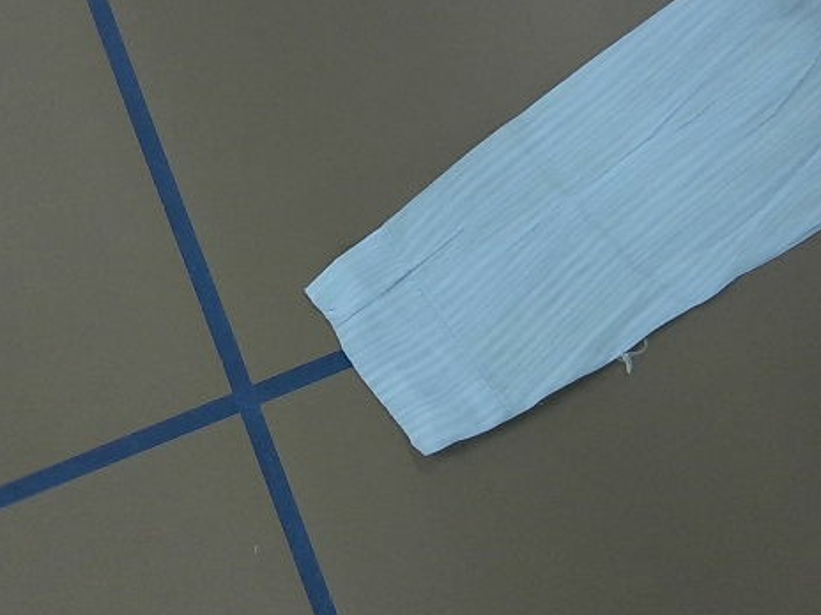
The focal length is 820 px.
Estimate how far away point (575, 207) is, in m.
0.401
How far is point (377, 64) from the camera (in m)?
0.413
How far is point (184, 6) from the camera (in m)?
0.419
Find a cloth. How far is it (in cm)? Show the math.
Pixel: (745, 117)
Edge pixels: (618, 43), (793, 242)
Size in the image = sqrt((793 - 618)^2 + (242 - 43)^2) = 265 px
Actual size: about 12.9 cm
Depth = focal length * actual size / size in the image = 820 * 12.9 / 265 = 39.9 cm
